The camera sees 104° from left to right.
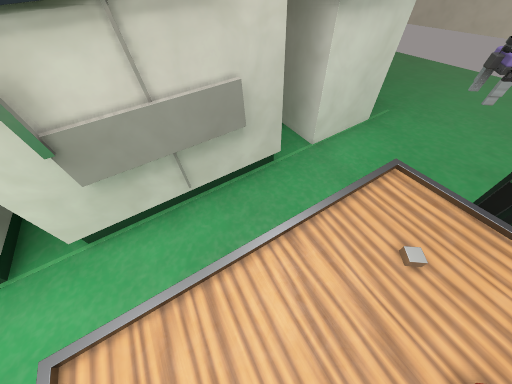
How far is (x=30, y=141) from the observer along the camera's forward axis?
948 mm

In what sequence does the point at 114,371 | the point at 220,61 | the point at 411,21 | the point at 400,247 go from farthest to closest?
the point at 411,21 → the point at 220,61 → the point at 400,247 → the point at 114,371

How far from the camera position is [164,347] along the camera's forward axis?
0.513 meters

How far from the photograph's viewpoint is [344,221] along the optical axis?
720 mm

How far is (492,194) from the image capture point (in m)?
1.078

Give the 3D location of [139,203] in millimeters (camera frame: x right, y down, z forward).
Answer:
(-934, 92, 1594)

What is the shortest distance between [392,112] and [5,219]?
4.252 meters

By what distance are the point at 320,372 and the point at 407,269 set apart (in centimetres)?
38.5

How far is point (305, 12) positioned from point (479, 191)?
7.133ft

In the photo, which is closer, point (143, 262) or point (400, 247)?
point (400, 247)

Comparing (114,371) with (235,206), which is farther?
(235,206)

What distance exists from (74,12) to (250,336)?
4.533ft

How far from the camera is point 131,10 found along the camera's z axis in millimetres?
906

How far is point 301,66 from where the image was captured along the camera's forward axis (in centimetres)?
196.2

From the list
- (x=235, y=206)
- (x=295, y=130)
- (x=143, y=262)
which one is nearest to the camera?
(x=143, y=262)

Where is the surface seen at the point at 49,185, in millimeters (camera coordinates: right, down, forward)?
(-1233, -39, 1187)

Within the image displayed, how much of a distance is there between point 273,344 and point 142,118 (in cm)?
126.1

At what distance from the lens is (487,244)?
0.636m

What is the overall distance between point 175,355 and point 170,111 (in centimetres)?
119.3

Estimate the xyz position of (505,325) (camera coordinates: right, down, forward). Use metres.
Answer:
(0.629, 0.337, 0.501)

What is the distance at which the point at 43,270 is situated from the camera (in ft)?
5.010

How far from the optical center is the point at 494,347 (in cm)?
47.6
